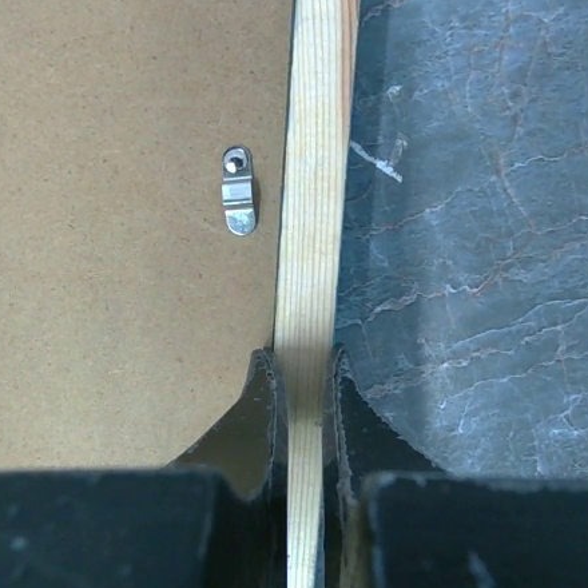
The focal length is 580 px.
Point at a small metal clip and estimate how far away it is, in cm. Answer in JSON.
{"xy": [237, 157], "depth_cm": 15.3}
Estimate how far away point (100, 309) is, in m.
0.160
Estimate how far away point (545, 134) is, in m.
0.153
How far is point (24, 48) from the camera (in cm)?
15.3
